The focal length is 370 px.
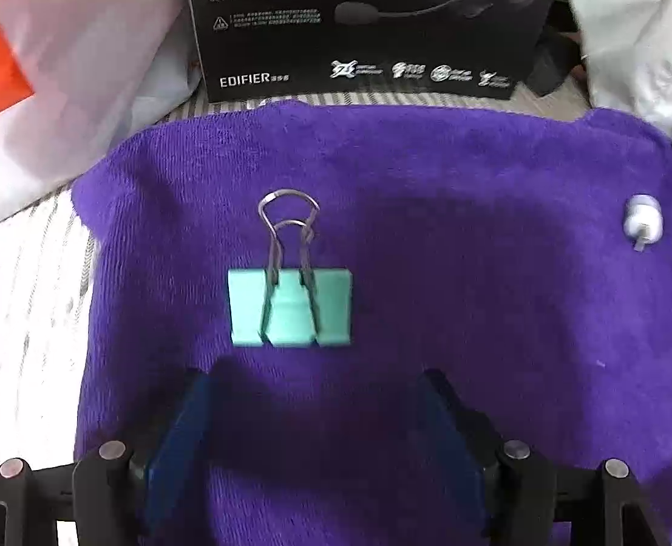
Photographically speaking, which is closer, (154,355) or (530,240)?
(154,355)

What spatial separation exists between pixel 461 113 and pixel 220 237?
121 mm

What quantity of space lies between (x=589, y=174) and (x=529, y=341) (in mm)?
118

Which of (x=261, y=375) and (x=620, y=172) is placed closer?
(x=261, y=375)

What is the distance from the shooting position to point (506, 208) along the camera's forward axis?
169 mm

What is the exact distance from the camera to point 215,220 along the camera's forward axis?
14.5cm

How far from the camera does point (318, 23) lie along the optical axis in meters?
0.164

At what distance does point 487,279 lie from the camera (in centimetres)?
15.1

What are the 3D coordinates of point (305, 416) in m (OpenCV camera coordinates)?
(-0.010, 0.049, 0.120)

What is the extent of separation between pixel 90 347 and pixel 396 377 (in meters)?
0.103

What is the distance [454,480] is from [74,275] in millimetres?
171

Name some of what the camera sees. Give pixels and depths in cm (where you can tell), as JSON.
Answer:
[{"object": "small white plug-shaped adapter", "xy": [641, 218]}, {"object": "mint-green binder clip", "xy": [290, 307], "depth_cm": 12.4}, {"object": "purple towel", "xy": [441, 282], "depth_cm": 14.8}]

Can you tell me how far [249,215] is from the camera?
15.0 cm

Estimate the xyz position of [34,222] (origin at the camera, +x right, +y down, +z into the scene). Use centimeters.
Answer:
(-16.1, -2.9, 15.1)

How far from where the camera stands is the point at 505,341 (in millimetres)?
138

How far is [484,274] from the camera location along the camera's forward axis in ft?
0.498

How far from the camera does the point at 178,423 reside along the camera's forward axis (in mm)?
81
